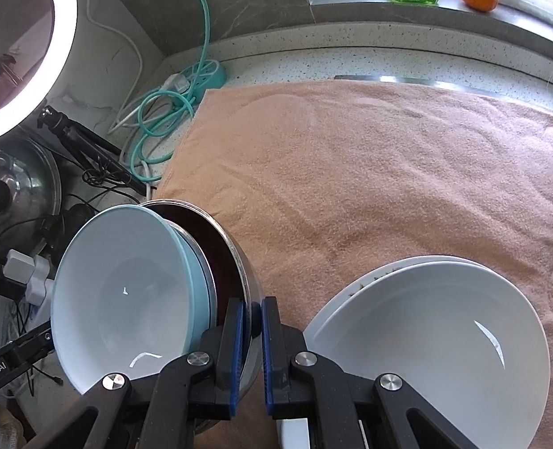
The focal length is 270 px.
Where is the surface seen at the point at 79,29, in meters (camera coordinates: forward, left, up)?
(0.307, 0.346, 0.368)

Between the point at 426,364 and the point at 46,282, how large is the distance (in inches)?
21.13

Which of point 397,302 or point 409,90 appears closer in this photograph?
point 397,302

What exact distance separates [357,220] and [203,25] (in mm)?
487

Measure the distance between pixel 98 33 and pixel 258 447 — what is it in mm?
664

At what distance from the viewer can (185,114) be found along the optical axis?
0.439 metres

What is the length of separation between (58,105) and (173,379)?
493mm

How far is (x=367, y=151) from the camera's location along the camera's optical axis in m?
0.253

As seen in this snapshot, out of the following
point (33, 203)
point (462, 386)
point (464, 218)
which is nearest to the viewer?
point (462, 386)

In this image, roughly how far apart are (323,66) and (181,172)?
28.4 cm

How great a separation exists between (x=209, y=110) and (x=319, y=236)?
0.248 meters

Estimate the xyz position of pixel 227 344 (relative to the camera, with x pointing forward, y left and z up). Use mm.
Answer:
(84, 16, -40)

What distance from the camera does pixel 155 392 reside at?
58mm

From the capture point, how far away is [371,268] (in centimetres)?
20.8

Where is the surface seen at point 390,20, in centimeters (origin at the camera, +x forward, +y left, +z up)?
(32.9, -19.5, 33.4)

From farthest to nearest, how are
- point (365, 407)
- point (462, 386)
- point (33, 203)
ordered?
point (33, 203), point (462, 386), point (365, 407)

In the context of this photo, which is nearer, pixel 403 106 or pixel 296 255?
pixel 296 255

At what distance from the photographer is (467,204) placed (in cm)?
19.7

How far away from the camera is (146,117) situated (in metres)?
0.484

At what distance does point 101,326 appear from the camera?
13.5 centimetres

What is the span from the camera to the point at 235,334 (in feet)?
0.298

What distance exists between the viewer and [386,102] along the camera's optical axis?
0.275m

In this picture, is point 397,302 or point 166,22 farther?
point 166,22
